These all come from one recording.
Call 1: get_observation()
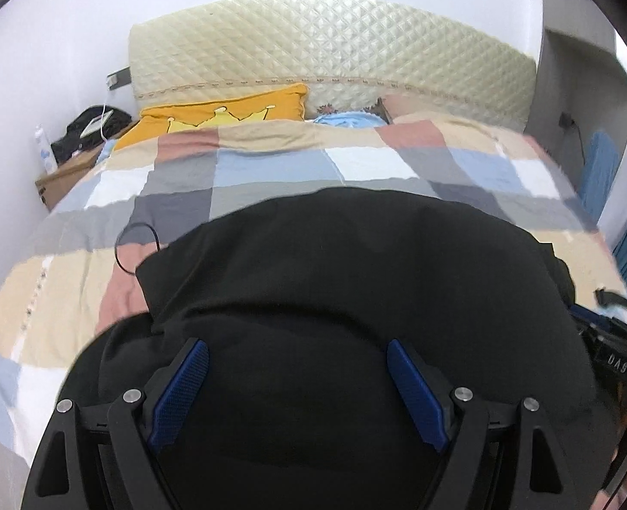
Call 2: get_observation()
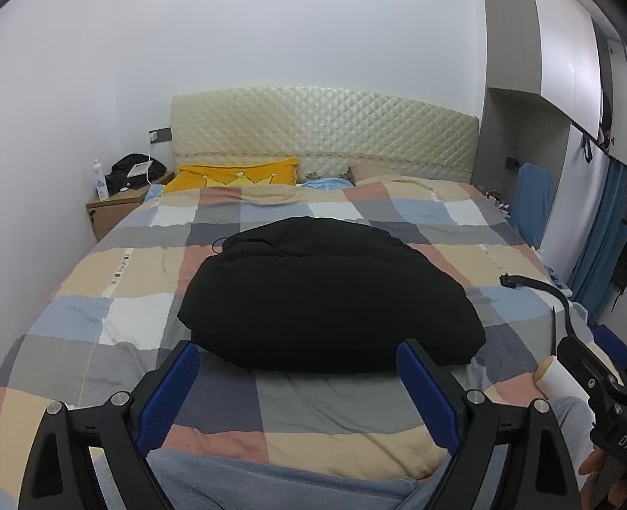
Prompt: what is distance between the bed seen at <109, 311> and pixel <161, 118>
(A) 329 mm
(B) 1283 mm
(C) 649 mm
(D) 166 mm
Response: (B)

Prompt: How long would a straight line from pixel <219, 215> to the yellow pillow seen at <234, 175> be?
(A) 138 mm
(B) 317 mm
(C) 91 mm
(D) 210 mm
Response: (B)

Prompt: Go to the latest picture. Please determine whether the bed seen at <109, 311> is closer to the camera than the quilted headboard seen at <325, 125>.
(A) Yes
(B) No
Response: (A)

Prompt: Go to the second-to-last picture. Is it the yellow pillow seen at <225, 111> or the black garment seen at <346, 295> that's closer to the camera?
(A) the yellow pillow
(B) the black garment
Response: (B)

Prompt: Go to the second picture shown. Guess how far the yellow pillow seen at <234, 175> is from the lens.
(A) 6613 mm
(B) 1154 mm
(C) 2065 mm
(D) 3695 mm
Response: (B)

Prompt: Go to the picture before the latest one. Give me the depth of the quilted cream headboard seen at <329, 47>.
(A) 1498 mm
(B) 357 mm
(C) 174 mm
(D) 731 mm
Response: (D)

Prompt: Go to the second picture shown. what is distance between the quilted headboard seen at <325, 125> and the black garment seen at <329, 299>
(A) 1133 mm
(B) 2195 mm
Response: (A)

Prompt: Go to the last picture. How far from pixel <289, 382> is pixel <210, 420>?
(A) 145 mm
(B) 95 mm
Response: (A)

